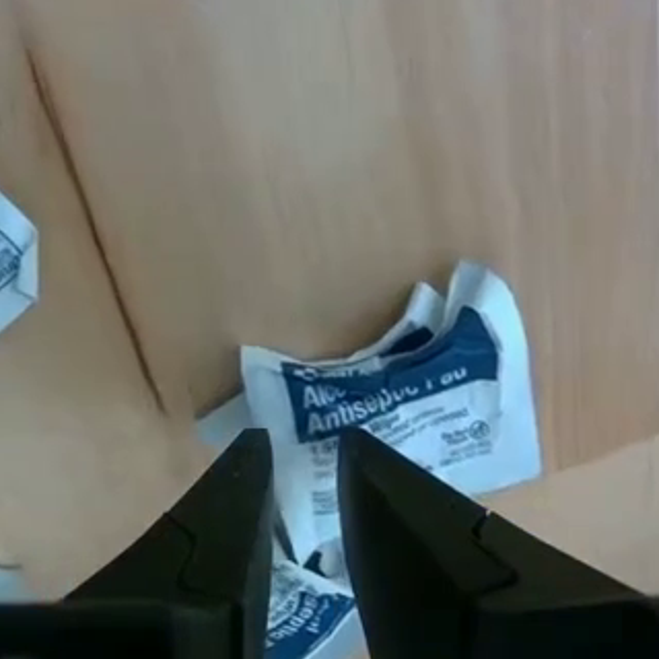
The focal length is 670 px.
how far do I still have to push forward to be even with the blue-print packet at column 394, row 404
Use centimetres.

0.9 cm along the approach axis.

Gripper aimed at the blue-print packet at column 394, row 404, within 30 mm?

yes

